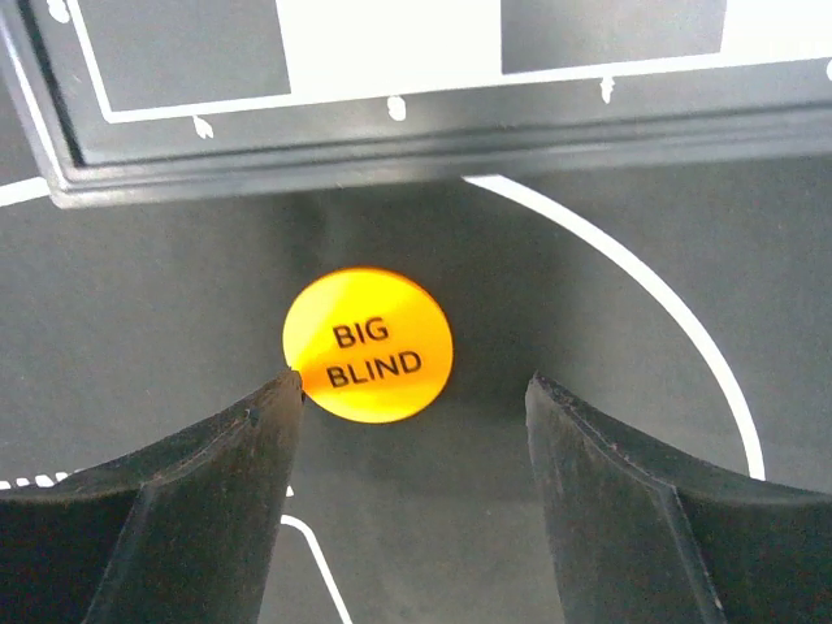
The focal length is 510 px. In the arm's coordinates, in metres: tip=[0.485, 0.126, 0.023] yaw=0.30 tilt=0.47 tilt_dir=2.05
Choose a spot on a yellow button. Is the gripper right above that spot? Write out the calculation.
Yellow button: pixel (368, 343)
Spot straight below the gripper: (412, 381)
Error right in the picture ~ -0.013 m
Error up in the picture ~ 0.012 m
Picture right, in the arm's axes = (cos(yaw), sin(yaw)) = (cos(0.30), sin(0.30)) = (0.955, 0.296)
Picture up, in the arm's axes = (-sin(yaw), cos(yaw)) = (-0.296, 0.955)
Move = error right * picture right + error up * picture up = -0.013 * (0.955, 0.296) + 0.012 * (-0.296, 0.955) = (-0.016, 0.008) m
Target = tip + move = (0.485, 0.126) + (-0.016, 0.008) = (0.469, 0.134) m
Distance to move = sqrt((-0.016)**2 + 0.008**2) = 0.018 m
Lined up (within 0.02 m)? 0.018 < 0.02, so yes
